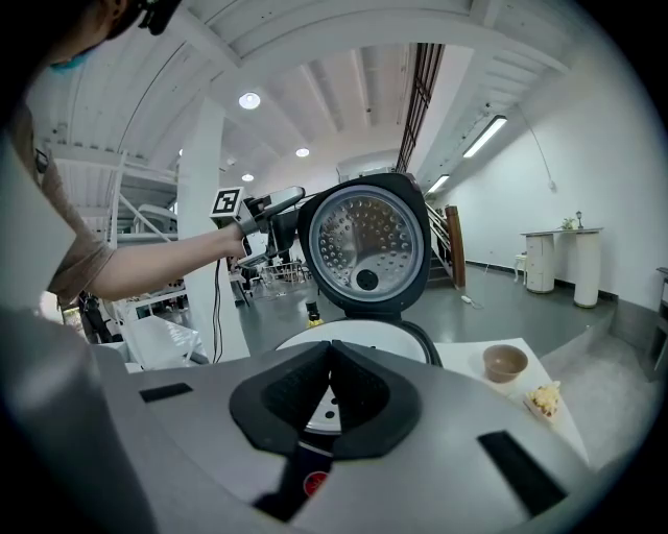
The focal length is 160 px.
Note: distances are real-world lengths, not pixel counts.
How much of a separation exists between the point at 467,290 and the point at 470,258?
7.319 ft

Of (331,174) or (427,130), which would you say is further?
(331,174)

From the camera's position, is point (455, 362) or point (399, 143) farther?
point (399, 143)

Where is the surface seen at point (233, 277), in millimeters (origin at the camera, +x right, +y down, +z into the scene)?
(-2210, 297, 3112)

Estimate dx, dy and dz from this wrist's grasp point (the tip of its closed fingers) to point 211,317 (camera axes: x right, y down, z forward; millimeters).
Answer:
(-836, 313, 787)

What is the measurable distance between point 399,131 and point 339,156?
2902 mm

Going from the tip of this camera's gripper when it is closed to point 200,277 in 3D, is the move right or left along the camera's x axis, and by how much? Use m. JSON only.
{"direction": "left", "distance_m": 0.873}

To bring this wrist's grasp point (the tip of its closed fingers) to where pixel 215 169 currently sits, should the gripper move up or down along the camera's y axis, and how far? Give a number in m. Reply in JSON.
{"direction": "up", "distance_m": 0.795}

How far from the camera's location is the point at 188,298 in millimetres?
848

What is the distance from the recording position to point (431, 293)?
218.7 centimetres

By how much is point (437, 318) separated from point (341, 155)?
7237 millimetres

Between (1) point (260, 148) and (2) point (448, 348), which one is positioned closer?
(2) point (448, 348)

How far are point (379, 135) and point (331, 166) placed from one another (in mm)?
2578

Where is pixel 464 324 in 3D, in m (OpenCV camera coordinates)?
(1.319, 0.610, 1.259)

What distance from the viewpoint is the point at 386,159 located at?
5.95 meters

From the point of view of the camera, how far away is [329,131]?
227.56 inches

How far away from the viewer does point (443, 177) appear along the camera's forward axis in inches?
118.06

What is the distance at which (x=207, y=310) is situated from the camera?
0.87 m

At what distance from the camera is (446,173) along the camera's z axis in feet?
10.99

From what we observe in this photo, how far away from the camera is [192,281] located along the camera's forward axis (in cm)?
82.8

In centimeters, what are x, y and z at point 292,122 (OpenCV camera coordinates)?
(-159.2, -549.9, 476.3)

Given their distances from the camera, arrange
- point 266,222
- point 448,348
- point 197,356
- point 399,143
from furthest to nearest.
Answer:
point 399,143 → point 197,356 → point 448,348 → point 266,222

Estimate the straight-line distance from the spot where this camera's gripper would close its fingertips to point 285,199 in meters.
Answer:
0.24

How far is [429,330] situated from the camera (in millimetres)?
1367

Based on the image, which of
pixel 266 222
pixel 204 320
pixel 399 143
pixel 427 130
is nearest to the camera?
pixel 266 222

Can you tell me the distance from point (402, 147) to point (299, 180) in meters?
4.71

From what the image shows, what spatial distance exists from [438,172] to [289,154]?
6.47 meters
